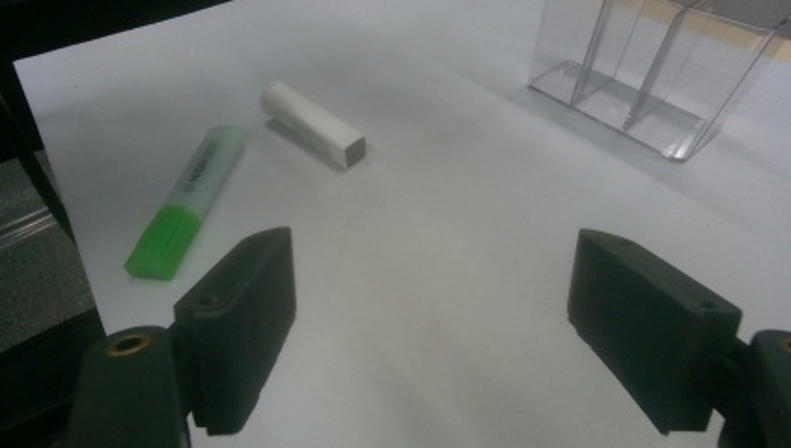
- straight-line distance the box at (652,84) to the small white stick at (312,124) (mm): 212
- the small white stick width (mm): 26
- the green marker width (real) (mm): 24
